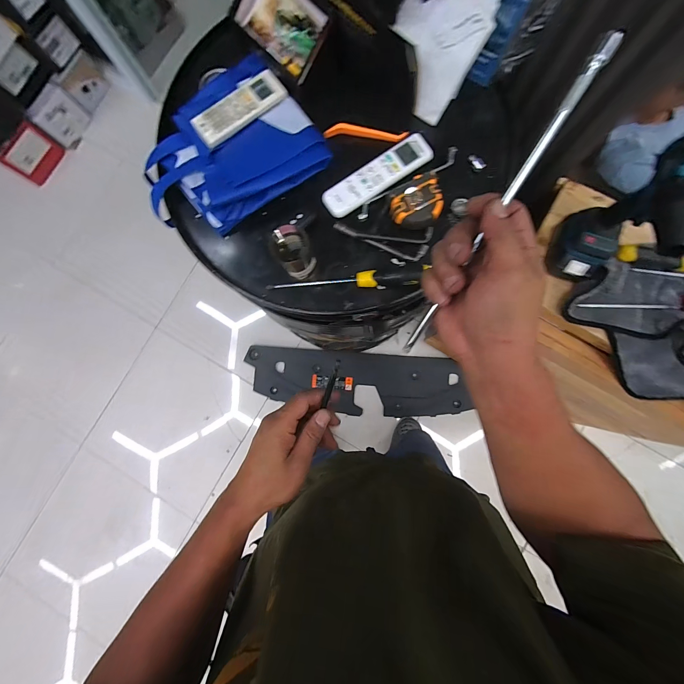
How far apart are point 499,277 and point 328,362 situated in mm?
1142

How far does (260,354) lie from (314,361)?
239mm

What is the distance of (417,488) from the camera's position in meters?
0.36

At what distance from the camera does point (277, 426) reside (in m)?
0.30

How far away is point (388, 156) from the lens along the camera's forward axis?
1.579 feet

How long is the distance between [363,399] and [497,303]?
1.14m

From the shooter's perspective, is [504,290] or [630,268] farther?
[630,268]

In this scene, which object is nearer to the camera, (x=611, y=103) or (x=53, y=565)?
(x=611, y=103)

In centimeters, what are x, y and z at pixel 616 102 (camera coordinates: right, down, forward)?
(48.7, -42.4, 54.7)

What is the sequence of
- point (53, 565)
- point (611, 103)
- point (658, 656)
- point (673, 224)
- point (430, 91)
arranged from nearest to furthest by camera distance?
point (658, 656) < point (673, 224) < point (430, 91) < point (611, 103) < point (53, 565)

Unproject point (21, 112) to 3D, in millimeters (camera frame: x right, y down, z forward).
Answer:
(-1406, -1005, 1353)

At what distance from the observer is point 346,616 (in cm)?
21.4

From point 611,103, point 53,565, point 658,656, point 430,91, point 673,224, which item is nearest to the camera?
point 658,656

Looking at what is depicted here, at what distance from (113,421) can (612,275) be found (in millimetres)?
1854

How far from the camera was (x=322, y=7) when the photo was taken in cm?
43.2

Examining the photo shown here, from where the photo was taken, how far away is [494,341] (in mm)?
221

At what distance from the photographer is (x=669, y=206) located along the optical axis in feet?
1.24

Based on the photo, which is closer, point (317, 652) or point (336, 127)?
point (317, 652)

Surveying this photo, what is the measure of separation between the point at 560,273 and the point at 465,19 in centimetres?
42.4

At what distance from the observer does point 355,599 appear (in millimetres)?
224

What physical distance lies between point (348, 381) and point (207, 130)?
99.9 centimetres

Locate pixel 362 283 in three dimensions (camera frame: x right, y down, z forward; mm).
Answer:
(31, -88, 464)

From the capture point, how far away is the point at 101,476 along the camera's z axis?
4.823 feet
